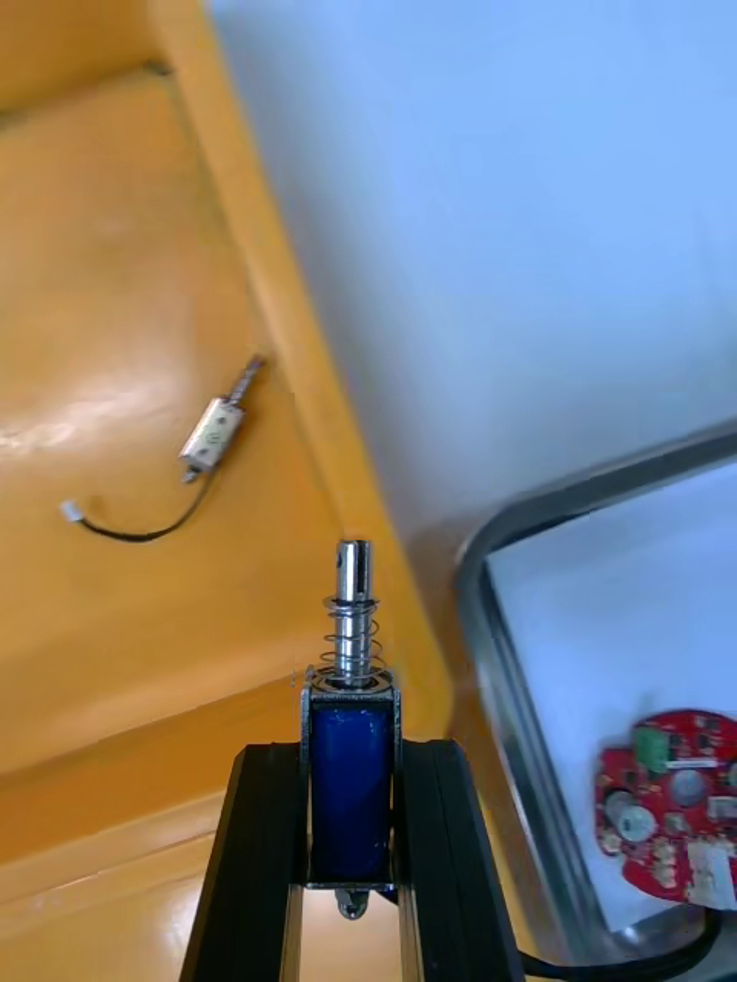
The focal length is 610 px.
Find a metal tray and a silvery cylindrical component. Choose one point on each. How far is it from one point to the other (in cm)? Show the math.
Metal tray: pixel (553, 884), depth ~ 27.4 cm
Silvery cylindrical component: pixel (625, 813), depth ~ 27.1 cm
Difference in the image plane ~ 4.7 cm
Depth difference = 27.4 - 27.1 = 0.3 cm
Distance = sqrt(difference in the image plane**2 + depth difference**2) = sqrt(4.7**2 + 0.3**2) = 4.7 cm
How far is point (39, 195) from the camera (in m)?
0.251
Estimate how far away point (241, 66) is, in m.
0.247
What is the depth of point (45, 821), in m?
0.241
